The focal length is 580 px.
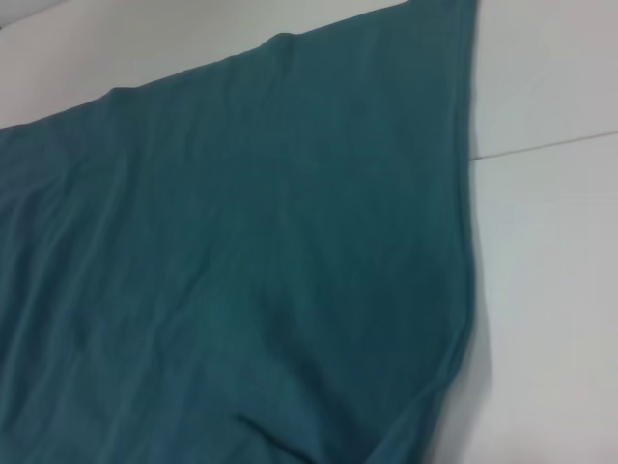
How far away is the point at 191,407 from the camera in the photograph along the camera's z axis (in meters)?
0.291

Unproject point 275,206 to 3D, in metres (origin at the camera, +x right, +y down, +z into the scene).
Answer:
(-0.025, -0.018, 0.376)

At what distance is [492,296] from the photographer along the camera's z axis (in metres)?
0.270

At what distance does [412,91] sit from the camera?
40.6 cm

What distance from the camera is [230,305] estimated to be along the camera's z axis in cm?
32.9

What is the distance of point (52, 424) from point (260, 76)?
1.046ft

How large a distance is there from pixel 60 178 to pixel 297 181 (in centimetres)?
25.6

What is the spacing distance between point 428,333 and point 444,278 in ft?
0.104

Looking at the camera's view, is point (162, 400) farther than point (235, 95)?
No

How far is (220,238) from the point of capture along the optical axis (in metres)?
0.375

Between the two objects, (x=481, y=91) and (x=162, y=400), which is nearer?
(x=162, y=400)

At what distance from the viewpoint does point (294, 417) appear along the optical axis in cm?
26.2

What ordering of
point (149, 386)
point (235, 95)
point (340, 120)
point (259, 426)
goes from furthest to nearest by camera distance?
point (235, 95) → point (340, 120) → point (149, 386) → point (259, 426)

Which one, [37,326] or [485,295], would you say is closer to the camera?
[485,295]

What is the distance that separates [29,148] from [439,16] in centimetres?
41.7

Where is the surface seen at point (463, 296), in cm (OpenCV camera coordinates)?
(6.9, 2.8, 27.2)

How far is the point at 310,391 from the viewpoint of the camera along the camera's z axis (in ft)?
0.879

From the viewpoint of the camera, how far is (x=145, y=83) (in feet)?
1.985

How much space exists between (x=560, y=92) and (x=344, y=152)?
13.5cm

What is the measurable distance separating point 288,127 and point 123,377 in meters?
0.212

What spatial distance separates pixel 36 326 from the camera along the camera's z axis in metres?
0.389

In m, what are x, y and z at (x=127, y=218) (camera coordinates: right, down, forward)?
(-0.138, -0.012, 0.436)

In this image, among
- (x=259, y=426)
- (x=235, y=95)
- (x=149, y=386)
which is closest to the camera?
(x=259, y=426)
